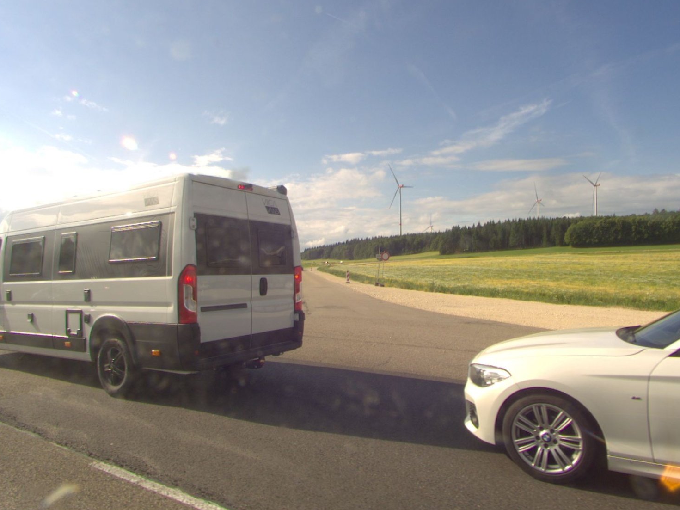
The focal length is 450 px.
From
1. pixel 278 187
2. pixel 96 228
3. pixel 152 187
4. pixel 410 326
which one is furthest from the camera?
pixel 410 326

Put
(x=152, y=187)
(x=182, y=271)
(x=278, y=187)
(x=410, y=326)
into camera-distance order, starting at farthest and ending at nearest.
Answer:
(x=410, y=326) > (x=278, y=187) > (x=152, y=187) > (x=182, y=271)

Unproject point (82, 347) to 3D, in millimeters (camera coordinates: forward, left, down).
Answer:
(5706, 3208, 1105)

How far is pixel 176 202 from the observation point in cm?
493

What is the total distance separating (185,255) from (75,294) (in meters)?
2.12

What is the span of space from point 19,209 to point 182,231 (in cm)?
386

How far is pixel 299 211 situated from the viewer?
6.34m

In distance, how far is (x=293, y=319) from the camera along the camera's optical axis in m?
6.06

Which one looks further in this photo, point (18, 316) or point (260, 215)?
point (18, 316)

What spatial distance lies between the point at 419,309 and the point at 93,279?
13.8 meters

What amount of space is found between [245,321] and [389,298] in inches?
764

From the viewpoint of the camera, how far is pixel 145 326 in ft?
16.5

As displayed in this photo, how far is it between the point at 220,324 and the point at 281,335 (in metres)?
1.05

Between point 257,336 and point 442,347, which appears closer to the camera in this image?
point 257,336

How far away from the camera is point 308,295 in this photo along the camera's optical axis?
6.33 meters

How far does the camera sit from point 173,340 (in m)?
4.82

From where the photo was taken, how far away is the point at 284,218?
6063mm

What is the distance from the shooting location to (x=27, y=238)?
6693 millimetres

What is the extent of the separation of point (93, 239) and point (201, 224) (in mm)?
1758

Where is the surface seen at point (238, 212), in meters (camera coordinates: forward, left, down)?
(5.38, 1.19, -0.48)

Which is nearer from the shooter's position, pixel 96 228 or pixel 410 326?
pixel 96 228

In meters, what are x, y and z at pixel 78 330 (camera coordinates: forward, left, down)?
(5.79, 3.30, 0.92)

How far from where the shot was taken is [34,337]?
6387 millimetres
